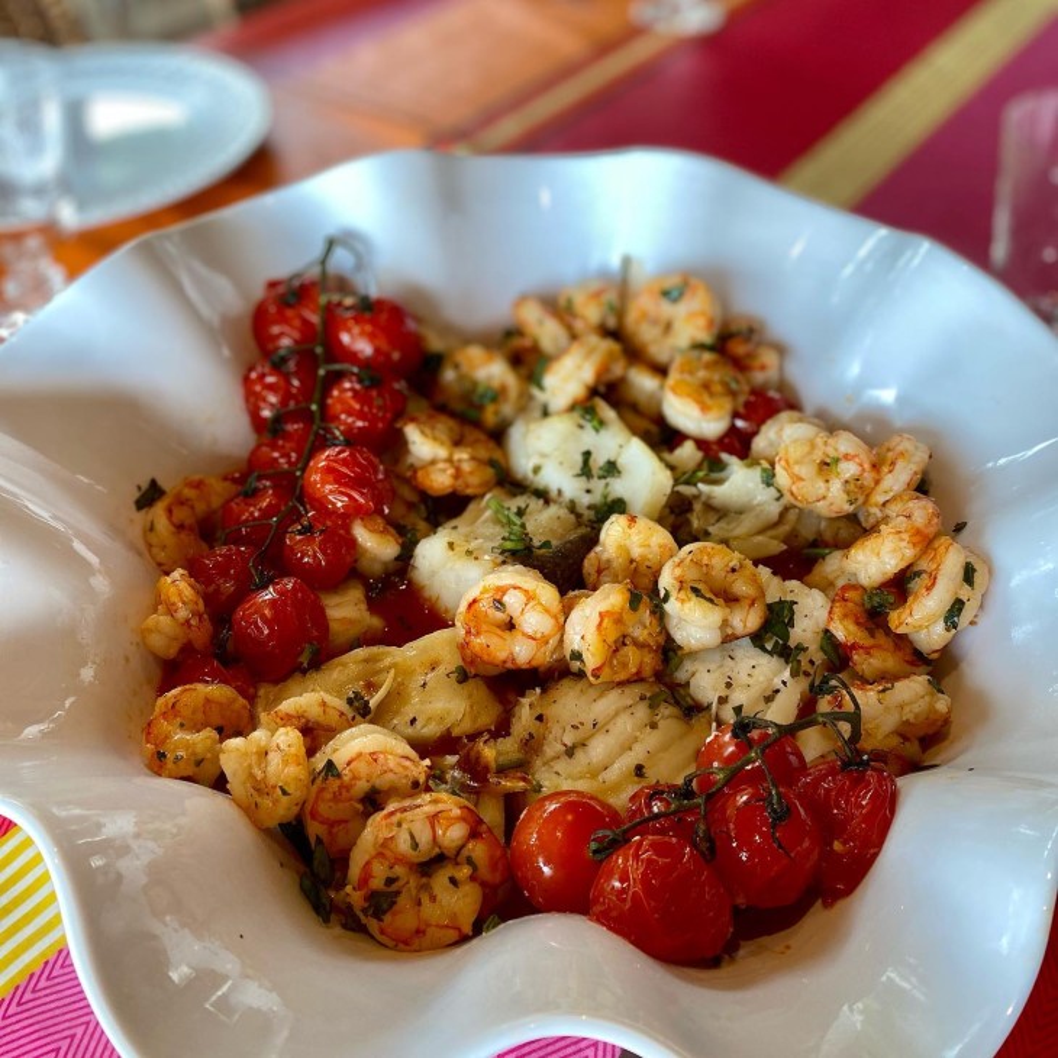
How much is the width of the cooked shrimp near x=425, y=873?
4.0 centimetres
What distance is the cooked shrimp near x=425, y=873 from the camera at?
42.1 centimetres
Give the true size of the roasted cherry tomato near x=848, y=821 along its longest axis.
3.4 centimetres
